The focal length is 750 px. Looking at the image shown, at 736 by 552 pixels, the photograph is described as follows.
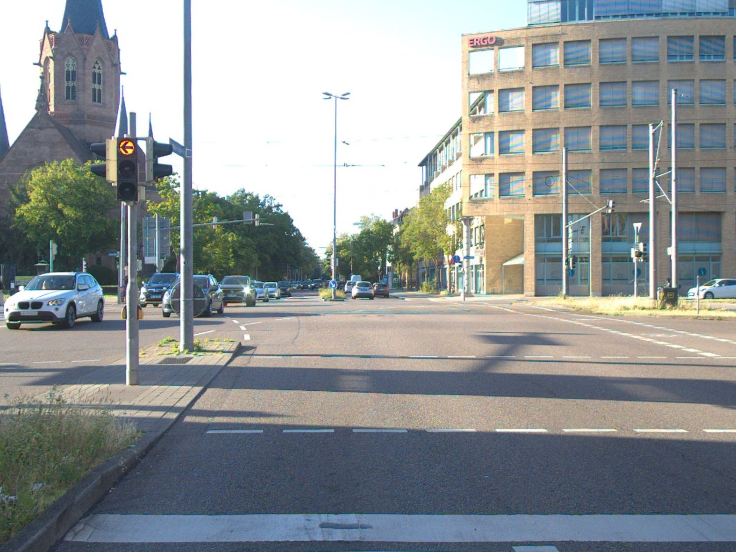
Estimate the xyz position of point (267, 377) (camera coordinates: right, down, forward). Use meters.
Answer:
(-1.46, 1.41, 10.96)

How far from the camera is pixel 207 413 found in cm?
825

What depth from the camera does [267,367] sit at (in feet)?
39.4

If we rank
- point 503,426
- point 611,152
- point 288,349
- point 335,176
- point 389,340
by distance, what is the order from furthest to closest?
point 611,152 > point 335,176 > point 389,340 > point 288,349 > point 503,426

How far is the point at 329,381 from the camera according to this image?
10518 mm

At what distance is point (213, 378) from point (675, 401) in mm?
6073

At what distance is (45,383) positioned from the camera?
1069cm

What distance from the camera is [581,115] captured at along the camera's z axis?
64.6 metres

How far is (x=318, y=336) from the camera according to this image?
58.3 feet

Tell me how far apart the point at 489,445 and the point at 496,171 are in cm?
6140

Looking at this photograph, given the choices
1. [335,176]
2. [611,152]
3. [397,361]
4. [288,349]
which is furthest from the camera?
[611,152]

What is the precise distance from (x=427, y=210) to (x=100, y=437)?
238 ft

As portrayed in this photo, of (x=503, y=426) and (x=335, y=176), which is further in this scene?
(x=335, y=176)

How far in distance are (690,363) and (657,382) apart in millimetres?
2595

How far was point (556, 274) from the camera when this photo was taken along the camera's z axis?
216 feet

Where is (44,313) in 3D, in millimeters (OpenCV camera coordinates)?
(-9074, 1011, 21013)

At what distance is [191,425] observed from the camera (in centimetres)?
764

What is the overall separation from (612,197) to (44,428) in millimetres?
63205

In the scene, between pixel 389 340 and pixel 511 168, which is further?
pixel 511 168

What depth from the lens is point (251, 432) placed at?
728 centimetres

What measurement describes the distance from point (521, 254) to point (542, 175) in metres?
12.4

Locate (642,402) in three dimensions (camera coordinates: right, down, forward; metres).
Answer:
(3.24, 1.42, 8.99)

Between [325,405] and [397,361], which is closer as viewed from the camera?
[325,405]
